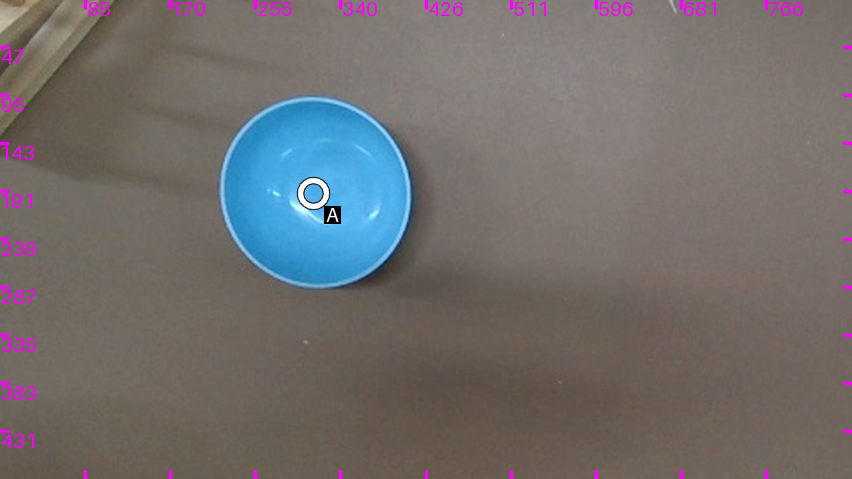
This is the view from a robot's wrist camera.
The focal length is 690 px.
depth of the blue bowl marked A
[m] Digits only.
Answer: 0.525
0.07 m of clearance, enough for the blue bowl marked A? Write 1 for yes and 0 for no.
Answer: 0
